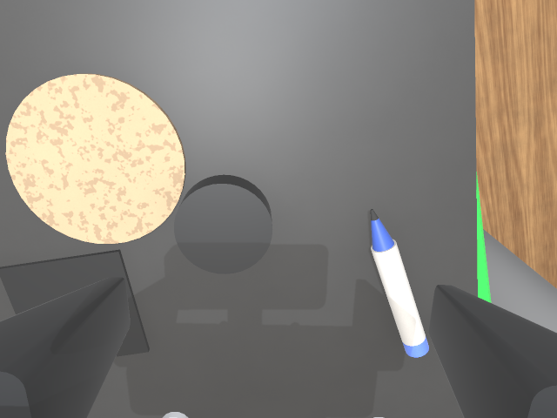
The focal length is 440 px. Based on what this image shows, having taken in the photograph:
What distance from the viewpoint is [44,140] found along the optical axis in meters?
0.223

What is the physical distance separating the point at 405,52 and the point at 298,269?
0.132 m

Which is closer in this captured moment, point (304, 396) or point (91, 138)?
point (91, 138)

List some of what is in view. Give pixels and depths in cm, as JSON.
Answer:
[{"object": "cap", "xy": [224, 225], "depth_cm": 23.0}, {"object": "marker", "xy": [398, 289], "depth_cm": 25.1}, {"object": "coaster", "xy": [96, 158], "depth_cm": 22.8}]

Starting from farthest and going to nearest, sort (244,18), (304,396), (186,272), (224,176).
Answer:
(304,396)
(186,272)
(224,176)
(244,18)

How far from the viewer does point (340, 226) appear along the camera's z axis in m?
0.251

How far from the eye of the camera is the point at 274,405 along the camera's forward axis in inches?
11.61

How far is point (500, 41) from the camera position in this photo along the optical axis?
1079mm

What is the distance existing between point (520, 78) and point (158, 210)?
3.793 feet

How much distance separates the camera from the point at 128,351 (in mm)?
271

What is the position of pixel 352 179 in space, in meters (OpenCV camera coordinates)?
(0.041, -0.016, 0.242)

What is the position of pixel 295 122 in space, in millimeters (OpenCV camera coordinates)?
(9, -45, 229)

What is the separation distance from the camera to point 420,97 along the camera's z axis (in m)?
0.228

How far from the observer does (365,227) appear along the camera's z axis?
0.252 meters

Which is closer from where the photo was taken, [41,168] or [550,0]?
[41,168]

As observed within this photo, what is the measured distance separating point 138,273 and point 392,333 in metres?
0.161

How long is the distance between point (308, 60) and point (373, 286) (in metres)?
0.136

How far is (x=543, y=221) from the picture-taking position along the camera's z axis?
125.6cm
